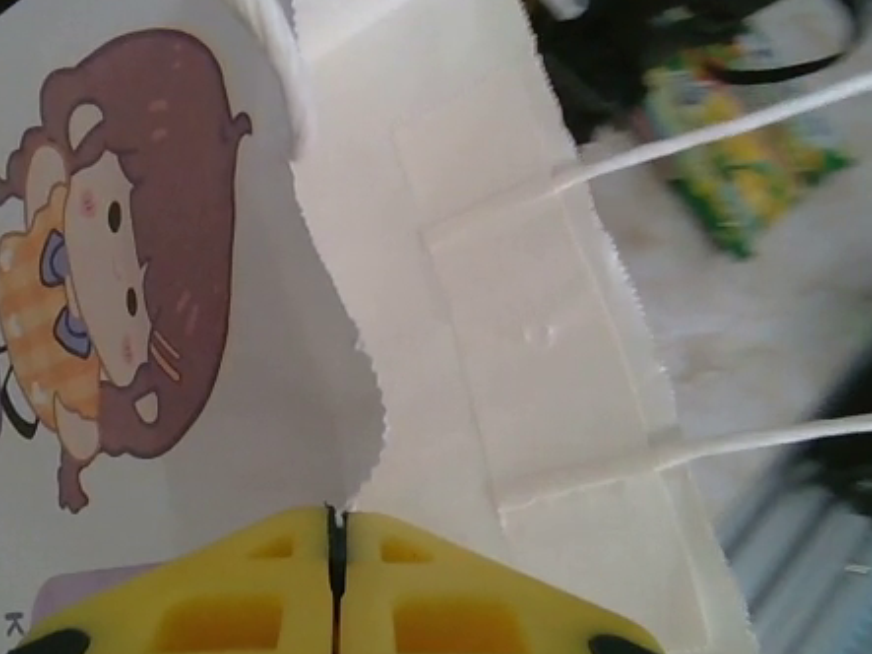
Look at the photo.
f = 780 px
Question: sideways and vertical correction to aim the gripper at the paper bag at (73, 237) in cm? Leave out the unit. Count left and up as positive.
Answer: 4.7, 1.7

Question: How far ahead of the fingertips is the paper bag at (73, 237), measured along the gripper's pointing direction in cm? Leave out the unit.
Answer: 5.6

